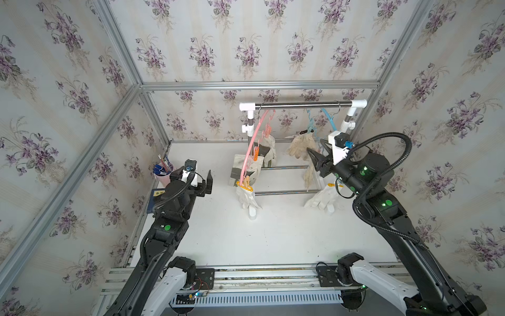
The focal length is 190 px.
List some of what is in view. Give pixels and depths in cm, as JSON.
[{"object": "blue pens in bucket", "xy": [165, 167], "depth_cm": 98.3}]
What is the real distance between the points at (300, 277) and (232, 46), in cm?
102.4
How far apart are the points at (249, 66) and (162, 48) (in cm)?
39.2
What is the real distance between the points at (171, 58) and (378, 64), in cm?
97.3
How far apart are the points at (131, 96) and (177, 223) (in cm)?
66.6
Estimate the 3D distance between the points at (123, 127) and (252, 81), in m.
0.649
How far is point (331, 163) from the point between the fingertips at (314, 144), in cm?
10.8
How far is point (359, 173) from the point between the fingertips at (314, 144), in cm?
18.4
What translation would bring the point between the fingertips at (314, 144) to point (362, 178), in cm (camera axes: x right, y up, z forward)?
7.4, -9.8, -14.9
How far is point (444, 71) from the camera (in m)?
0.686
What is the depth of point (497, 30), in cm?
54.3
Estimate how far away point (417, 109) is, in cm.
79.4
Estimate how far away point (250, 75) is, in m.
0.969
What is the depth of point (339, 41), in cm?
85.0
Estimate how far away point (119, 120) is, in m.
0.774
